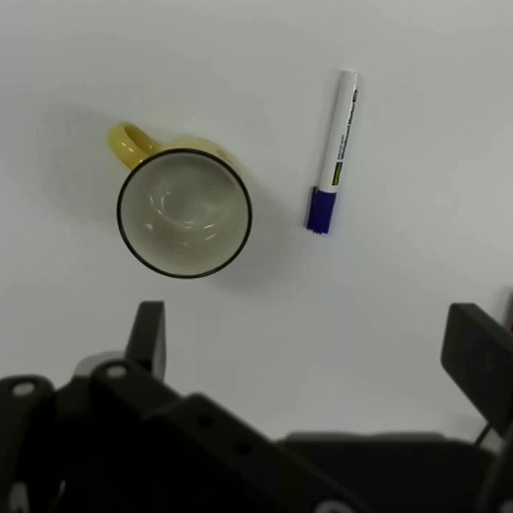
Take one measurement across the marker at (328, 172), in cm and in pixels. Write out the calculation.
Physical size ~ 13.1 cm
Opposite edges: (315, 232), (351, 71)
Size in pixels = sqrt((351 - 315)**2 + (232 - 71)**2) = 165 px
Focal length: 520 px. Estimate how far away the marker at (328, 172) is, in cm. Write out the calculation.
Distance = focal length * physical size / size in pixels = 520 * 13.1 / 165 = 41.3 cm
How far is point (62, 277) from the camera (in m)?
0.489
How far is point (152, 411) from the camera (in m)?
0.096
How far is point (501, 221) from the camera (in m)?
0.448
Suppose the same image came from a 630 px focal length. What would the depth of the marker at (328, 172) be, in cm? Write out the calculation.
Distance = focal length * physical size / size in pixels = 630 * 13.1 / 165 = 50.0 cm
